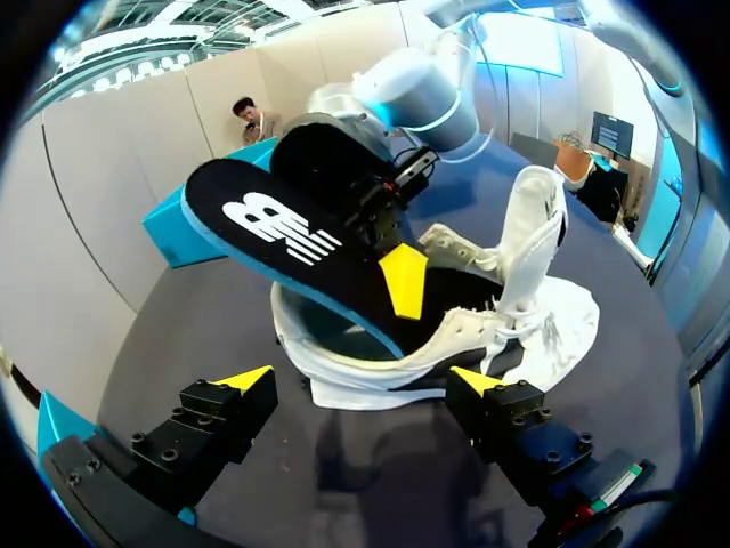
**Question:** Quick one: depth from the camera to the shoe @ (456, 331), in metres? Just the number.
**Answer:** 0.118

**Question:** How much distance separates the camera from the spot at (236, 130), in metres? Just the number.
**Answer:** 1.812

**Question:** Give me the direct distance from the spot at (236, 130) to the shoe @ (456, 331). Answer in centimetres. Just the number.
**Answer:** 261.0

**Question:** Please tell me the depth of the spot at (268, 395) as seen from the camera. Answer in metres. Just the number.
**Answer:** 0.094

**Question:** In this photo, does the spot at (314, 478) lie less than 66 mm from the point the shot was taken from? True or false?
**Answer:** False

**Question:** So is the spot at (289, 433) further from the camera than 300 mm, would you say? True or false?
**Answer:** False

